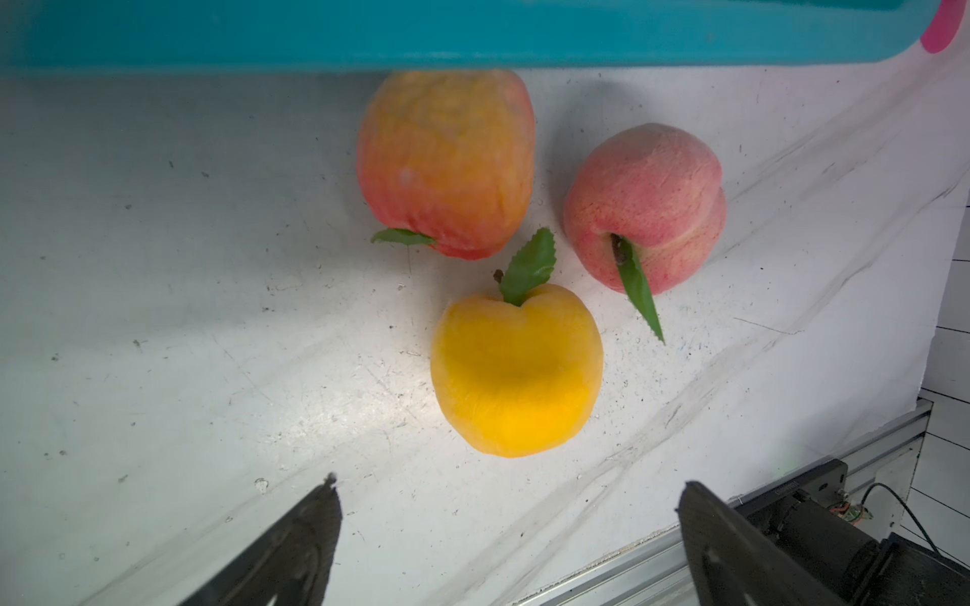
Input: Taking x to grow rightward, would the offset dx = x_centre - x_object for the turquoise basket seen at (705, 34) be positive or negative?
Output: negative
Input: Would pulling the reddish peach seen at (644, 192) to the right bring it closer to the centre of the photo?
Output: no
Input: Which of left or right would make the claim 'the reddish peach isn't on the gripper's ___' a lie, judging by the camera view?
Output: right
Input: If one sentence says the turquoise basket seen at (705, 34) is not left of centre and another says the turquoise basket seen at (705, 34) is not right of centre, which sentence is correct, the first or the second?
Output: the first
